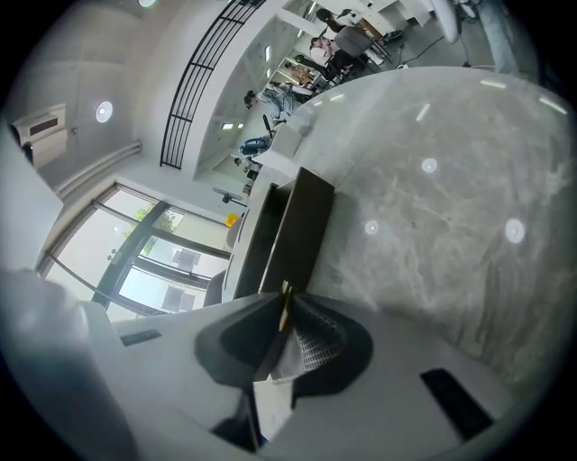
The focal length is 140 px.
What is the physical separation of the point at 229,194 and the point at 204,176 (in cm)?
204.6

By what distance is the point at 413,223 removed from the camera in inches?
2.38

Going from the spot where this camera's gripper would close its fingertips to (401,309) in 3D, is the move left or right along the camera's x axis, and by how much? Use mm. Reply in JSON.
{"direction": "right", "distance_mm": 70}

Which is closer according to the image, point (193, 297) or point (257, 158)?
point (257, 158)

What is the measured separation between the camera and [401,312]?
2.40 inches

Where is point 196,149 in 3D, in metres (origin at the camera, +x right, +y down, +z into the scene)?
(-2.578, -2.138, 3.008)

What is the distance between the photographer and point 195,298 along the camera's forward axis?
1919 millimetres

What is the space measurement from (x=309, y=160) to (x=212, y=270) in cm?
292.3

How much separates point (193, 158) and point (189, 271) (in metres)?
3.075

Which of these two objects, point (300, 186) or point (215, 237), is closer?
point (300, 186)

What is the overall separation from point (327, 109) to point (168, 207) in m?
4.054

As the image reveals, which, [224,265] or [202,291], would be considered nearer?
[202,291]

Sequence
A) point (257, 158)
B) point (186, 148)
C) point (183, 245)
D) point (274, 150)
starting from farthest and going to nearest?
point (186, 148) → point (183, 245) → point (257, 158) → point (274, 150)

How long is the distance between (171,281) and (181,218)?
167.1 centimetres

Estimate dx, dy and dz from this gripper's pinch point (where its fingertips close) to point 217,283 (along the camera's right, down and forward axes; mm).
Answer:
(-293, 182, 398)

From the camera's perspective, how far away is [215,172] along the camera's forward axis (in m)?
4.439

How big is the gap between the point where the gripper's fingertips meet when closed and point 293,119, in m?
0.729

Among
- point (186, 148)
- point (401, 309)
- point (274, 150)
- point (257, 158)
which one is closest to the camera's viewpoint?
point (401, 309)

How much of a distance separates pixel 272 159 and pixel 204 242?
3173 millimetres

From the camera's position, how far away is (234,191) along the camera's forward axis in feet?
14.165

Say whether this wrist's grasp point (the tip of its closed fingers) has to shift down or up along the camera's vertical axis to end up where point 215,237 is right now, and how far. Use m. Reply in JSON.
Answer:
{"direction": "down", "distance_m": 0.197}

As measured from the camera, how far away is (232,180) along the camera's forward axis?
185.35 inches

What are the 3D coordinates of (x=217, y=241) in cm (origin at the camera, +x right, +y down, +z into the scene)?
(-173.4, 35.5, 304.4)

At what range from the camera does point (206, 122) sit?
2.604 metres

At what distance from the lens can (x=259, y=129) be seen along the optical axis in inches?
214.44

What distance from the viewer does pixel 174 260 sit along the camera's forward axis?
2.114m

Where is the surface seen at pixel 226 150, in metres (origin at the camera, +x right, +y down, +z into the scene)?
(-3.082, -3.760, 5.806)
